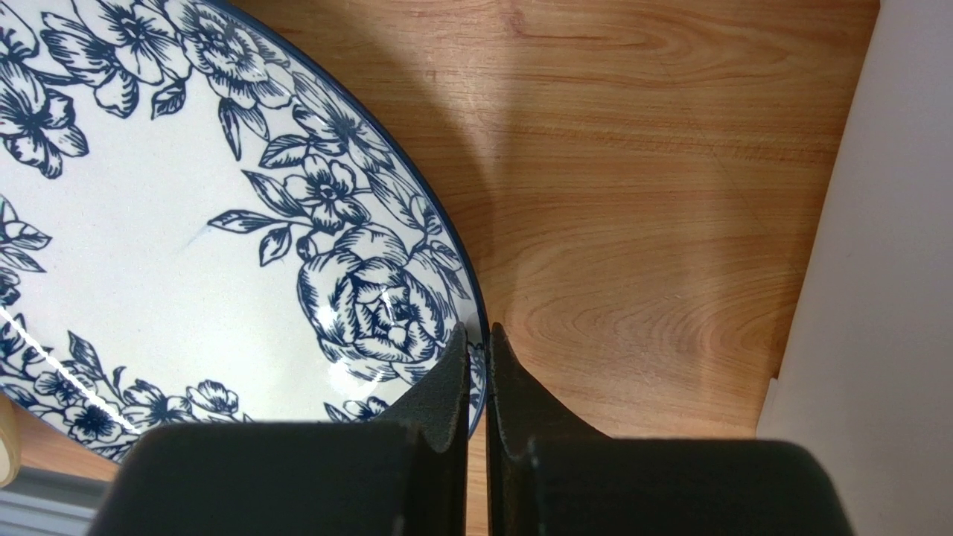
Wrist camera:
Q1. Does the blue floral plate seen at (240, 284) lie on the left-hand or right-hand side of the gripper?
A1. left

Q2. Along the approach direction, how far must the gripper still advance to reach the blue floral plate seen at (240, 284)?
A2. 2.4 cm

